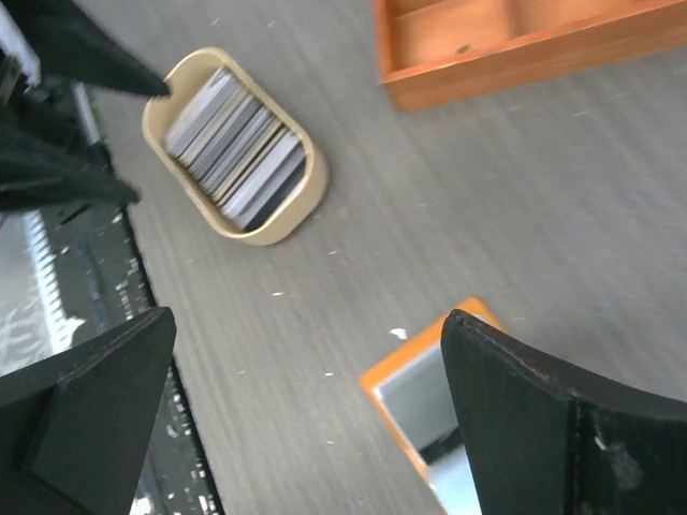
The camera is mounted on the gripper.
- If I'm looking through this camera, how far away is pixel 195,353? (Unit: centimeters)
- 39.8 cm
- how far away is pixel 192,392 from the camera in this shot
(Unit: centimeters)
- 39.1 cm
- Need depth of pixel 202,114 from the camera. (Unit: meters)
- 0.399 m
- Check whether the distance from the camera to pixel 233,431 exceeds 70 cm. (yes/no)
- no
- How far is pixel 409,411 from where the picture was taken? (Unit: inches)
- 12.6 in
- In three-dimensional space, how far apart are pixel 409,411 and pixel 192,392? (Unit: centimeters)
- 19.0 cm
